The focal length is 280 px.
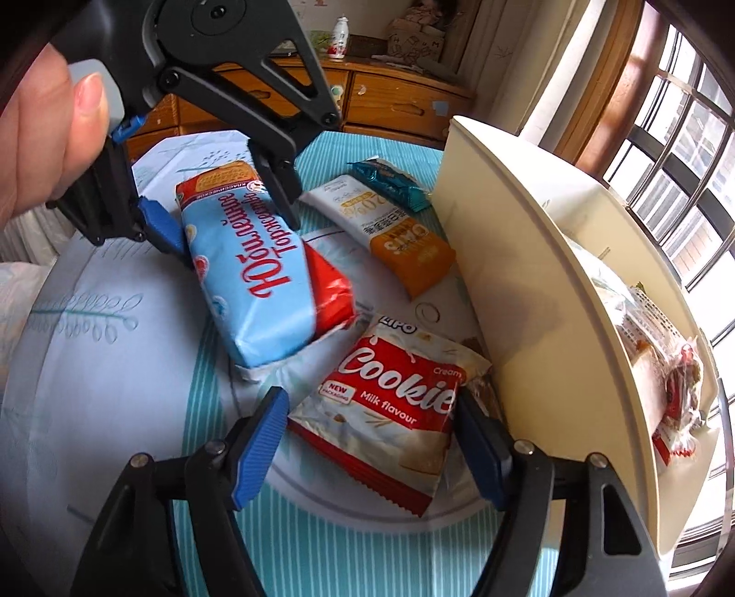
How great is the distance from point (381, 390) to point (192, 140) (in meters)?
0.394

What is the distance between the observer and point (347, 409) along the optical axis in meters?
0.107

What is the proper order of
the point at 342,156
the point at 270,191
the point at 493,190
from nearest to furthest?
the point at 270,191
the point at 493,190
the point at 342,156

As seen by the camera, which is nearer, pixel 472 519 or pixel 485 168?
pixel 472 519

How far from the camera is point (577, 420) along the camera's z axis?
0.284 ft

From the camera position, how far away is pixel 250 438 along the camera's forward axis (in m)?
0.077

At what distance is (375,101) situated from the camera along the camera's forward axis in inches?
23.16

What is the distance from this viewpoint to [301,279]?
121 millimetres

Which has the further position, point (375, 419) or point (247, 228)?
point (247, 228)

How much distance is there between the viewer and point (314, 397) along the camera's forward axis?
11.1cm

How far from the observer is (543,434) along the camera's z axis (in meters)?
0.106

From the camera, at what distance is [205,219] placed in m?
0.130

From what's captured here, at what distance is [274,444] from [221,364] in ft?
0.201

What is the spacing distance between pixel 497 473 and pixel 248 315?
105 millimetres

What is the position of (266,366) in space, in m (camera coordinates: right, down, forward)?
(-0.045, 0.022, 0.118)

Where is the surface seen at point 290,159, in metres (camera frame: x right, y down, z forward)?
(-0.035, -0.070, 0.108)

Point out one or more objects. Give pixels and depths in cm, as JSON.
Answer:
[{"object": "pack", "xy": [257, 285], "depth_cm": 11.4}, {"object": "cream bin", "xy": [528, 285], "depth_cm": 12.3}, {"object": "wooden dresser", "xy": [391, 101], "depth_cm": 59.0}]

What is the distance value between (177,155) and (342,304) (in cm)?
31.5
